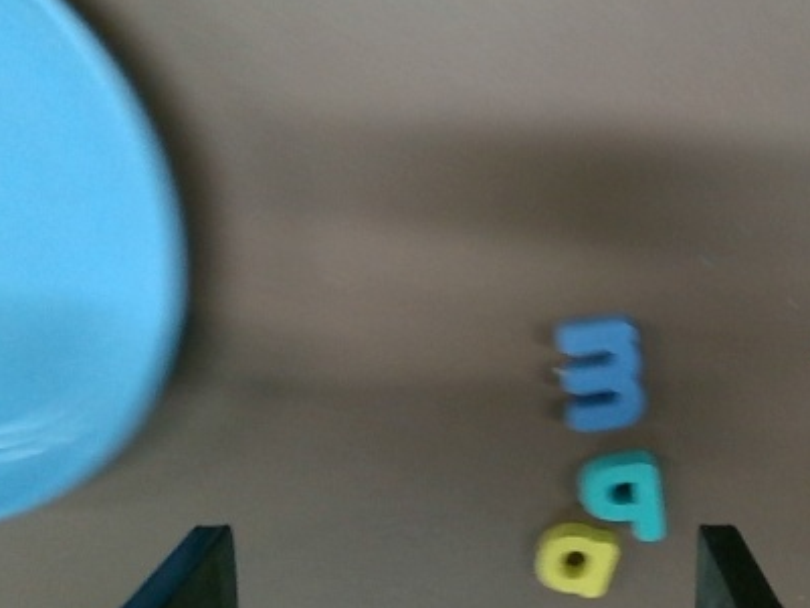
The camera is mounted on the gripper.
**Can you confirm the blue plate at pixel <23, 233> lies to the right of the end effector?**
Nope

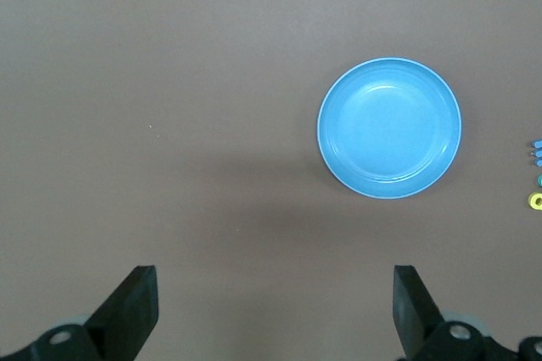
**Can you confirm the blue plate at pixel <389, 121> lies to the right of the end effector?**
Yep

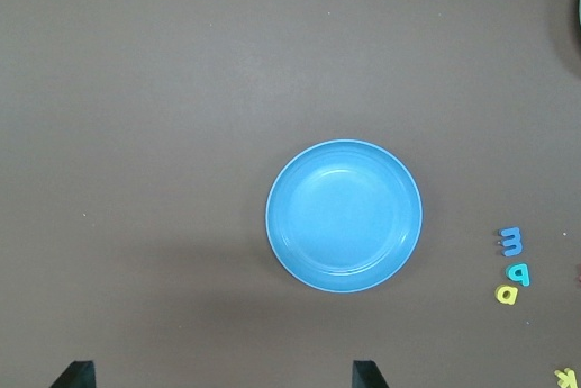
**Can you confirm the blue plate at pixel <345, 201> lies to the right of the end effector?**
Yep

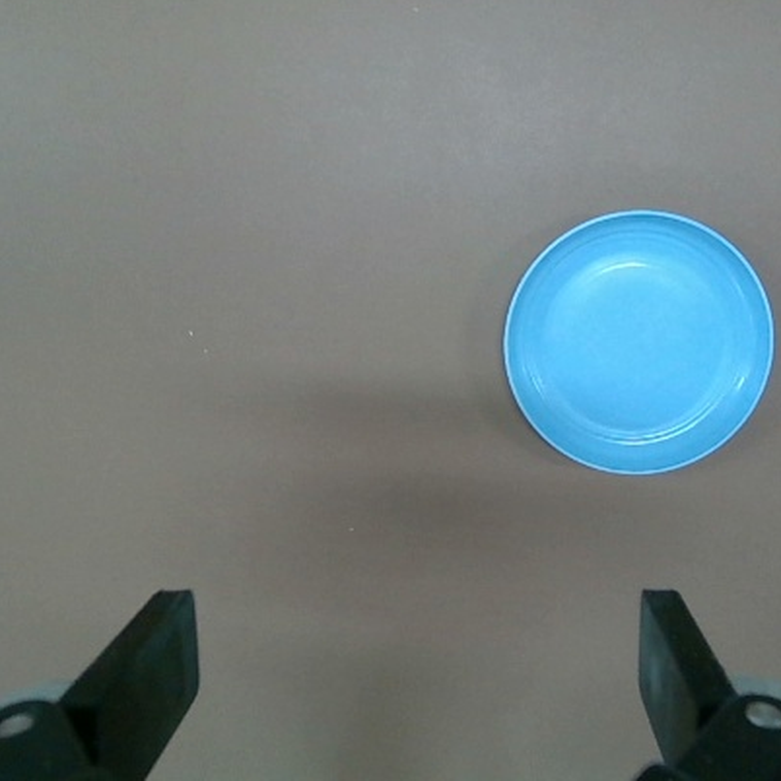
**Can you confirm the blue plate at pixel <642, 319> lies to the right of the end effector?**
Yep

